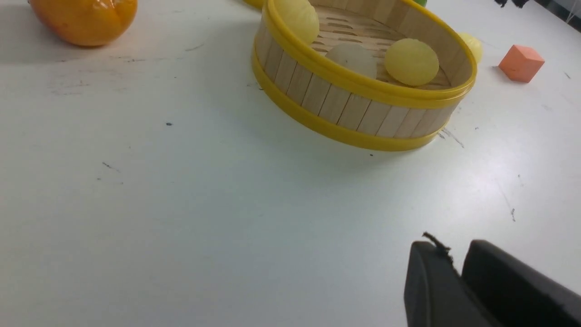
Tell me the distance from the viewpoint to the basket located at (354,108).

Looks like 35.2 centimeters.

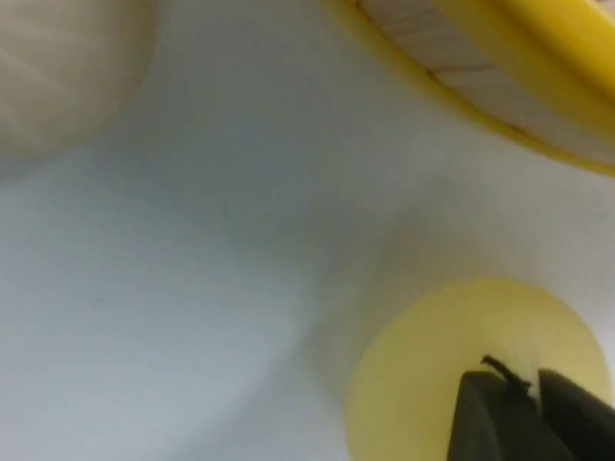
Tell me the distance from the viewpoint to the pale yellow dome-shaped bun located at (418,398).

Looks like 14.8 centimeters.

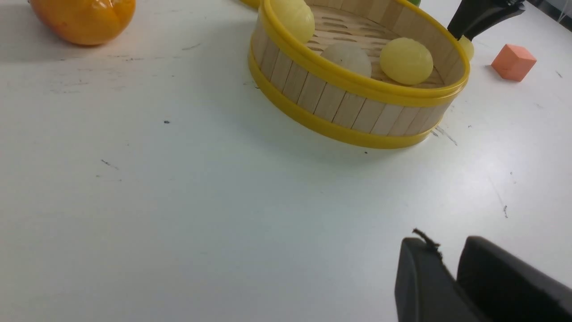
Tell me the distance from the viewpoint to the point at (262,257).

Looks like 26.9 centimeters.

